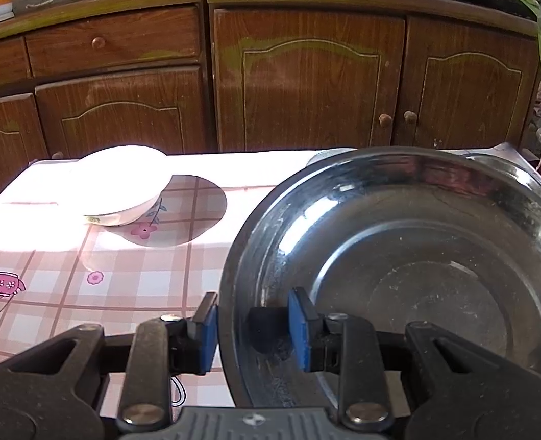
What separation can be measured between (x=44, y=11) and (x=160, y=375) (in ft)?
2.55

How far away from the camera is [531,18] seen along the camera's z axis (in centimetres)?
60.8

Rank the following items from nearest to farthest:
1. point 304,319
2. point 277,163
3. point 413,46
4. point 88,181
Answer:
point 304,319, point 88,181, point 277,163, point 413,46

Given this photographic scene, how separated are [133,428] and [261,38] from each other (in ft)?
2.27

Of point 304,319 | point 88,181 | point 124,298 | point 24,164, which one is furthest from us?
point 24,164

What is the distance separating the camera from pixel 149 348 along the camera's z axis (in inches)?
3.29

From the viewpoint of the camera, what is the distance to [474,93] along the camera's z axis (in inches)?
28.43

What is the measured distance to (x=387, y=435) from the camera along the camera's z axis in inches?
2.30

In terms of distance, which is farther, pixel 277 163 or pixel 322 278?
pixel 277 163

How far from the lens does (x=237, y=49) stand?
25.71 inches

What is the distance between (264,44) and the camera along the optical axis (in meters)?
0.65

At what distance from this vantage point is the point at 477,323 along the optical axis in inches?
6.69

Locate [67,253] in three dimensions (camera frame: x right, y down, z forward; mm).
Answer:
(-240, 40, 403)

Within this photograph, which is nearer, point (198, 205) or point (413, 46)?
point (198, 205)

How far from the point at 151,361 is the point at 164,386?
0.41 inches

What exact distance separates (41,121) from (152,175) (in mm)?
438

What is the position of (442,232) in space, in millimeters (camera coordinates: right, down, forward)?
(96, 7, 198)

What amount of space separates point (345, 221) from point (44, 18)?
0.72m

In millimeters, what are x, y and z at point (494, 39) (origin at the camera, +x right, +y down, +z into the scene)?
(484, -382, 642)

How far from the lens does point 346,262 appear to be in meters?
0.19

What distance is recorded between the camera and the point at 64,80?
0.65 metres

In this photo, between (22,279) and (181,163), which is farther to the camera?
(181,163)

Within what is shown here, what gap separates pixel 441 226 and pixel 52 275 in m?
0.39
